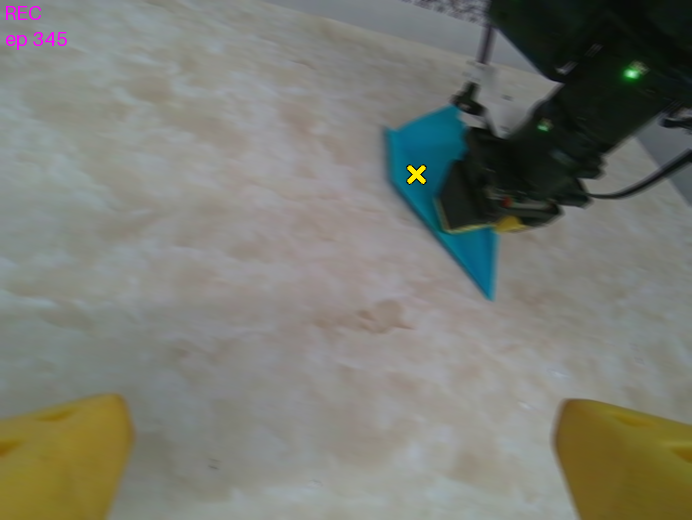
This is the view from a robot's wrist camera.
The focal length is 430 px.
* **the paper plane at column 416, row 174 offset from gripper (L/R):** 7.4 cm right
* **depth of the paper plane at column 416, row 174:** 42.1 cm
